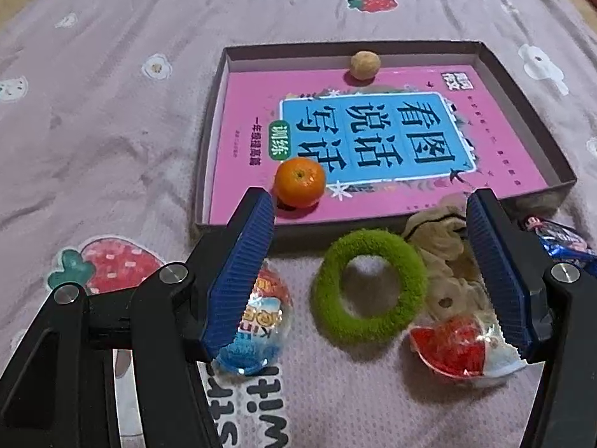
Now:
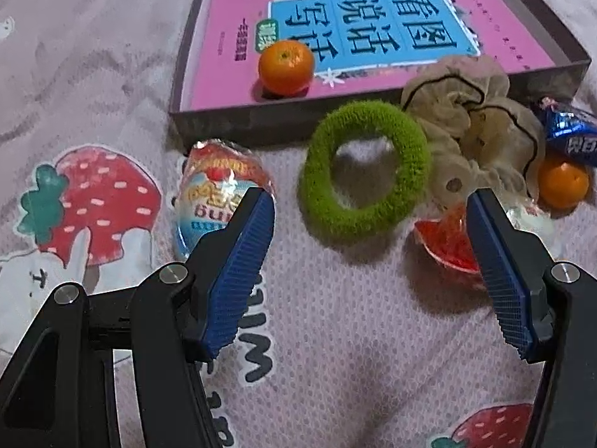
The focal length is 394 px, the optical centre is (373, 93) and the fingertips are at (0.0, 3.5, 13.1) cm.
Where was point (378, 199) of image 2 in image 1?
[381, 314]
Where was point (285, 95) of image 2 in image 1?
[298, 209]
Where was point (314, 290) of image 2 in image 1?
[323, 381]
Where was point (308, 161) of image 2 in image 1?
[320, 275]
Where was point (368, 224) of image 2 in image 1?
[372, 335]
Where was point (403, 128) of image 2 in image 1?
[405, 259]
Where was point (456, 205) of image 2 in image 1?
[446, 319]
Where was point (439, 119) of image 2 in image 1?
[436, 248]
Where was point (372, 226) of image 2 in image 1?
[375, 336]
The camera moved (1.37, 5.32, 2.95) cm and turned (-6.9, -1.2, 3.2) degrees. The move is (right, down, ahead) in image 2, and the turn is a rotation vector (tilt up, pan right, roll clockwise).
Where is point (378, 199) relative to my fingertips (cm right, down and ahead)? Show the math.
Same point in image 1: (381, 314)
Lens distortion: too large to triangulate
Estimated depth ≈ 19.4 cm
Right of the camera ≈ 0.3 cm
Down from the camera ≈ 5.4 cm
Offset = (right, down, depth) - fingertips = (0.3, 5.4, 19.4) - (0.0, 3.5, 13.1) = (0.3, 1.9, 6.3) cm
Between the fingers? no
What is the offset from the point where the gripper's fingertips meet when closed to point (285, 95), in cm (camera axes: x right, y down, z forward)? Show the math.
Same point in image 1: (298, 209)
Lens distortion: too large to triangulate
Estimated depth ≈ 26.5 cm
Right of the camera ≈ -6.1 cm
Down from the camera ≈ 0.2 cm
Offset = (right, down, depth) - fingertips = (-6.1, 0.2, 26.5) - (0.0, 3.5, 13.1) = (-6.1, -3.3, 13.4) cm
Between the fingers? no
